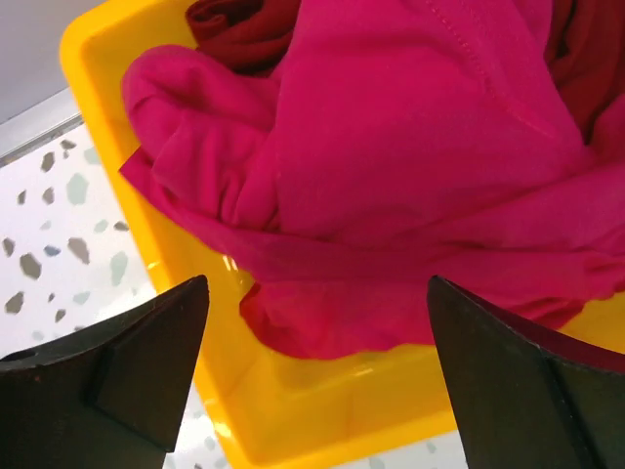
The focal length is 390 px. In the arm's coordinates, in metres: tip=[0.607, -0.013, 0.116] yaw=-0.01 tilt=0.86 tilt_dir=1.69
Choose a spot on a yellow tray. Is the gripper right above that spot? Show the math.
Yellow tray: pixel (283, 412)
Going straight down, the gripper lands at: (326, 277)
Gap right in the picture: about -0.031 m
Gap up in the picture: about -0.085 m
Picture right, in the arm's axes = (cos(yaw), sin(yaw)) = (cos(-0.01), sin(-0.01)) = (1.000, -0.010)
Picture up, in the arm's axes = (-sin(yaw), cos(yaw)) = (0.010, 1.000)
Move = gap right * picture right + gap up * picture up = -0.031 * (1.000, -0.010) + (-0.085) * (0.010, 1.000) = (-0.032, -0.085) m
Goal = tip + move = (0.607, -0.013) + (-0.032, -0.085) = (0.575, -0.098) m
Length of the move = sqrt((-0.032)^2 + (-0.085)^2) = 0.091 m
Lined up (within 0.02 m)? 0.091 >= 0.02, so no
